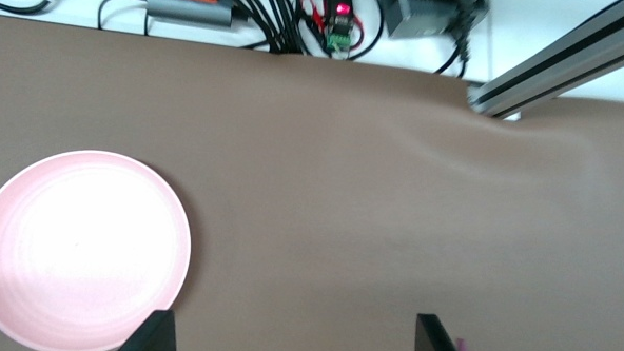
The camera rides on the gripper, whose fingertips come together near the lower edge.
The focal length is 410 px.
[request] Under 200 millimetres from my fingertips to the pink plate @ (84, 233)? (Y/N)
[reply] N.
